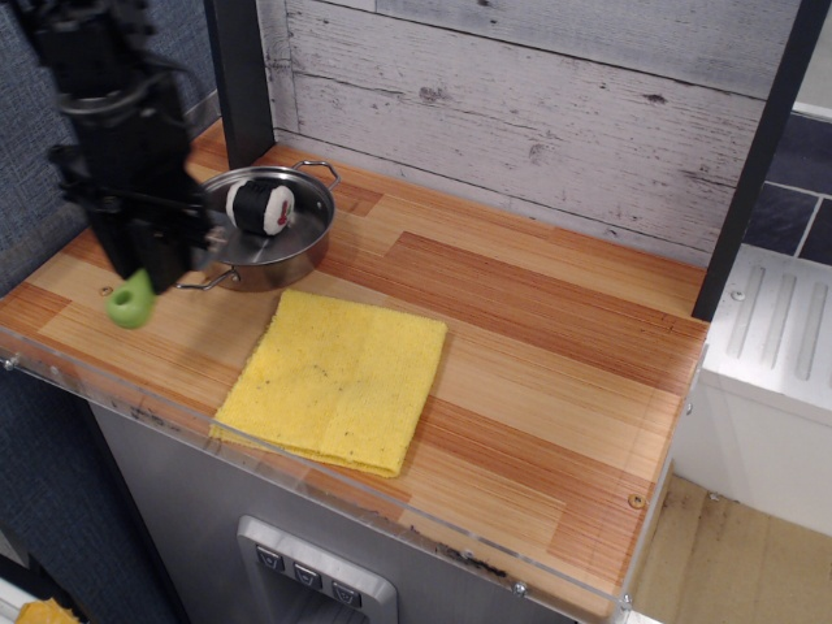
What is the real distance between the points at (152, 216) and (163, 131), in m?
0.041
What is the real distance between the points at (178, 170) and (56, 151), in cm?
7.0
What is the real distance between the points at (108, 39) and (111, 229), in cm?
10.7
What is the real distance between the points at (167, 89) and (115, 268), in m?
0.105
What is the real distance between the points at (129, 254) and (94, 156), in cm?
6.7
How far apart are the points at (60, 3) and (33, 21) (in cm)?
1.6
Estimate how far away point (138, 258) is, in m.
0.432
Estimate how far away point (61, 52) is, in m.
0.335
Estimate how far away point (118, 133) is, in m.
0.359
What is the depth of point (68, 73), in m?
0.341
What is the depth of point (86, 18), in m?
0.333
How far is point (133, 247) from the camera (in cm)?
42.6
